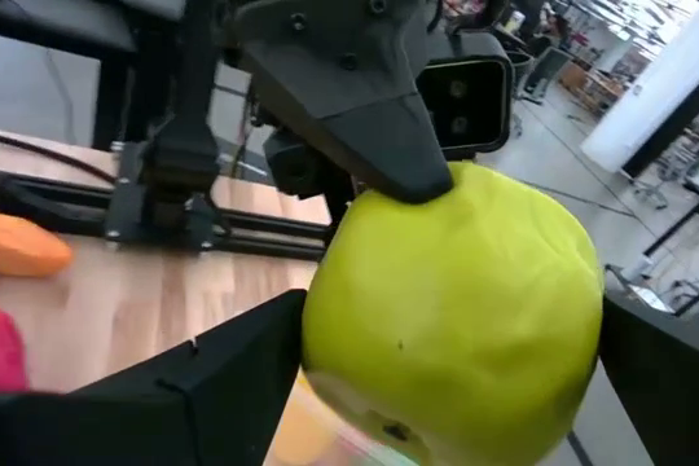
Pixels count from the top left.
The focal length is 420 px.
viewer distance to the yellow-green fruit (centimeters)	8.2
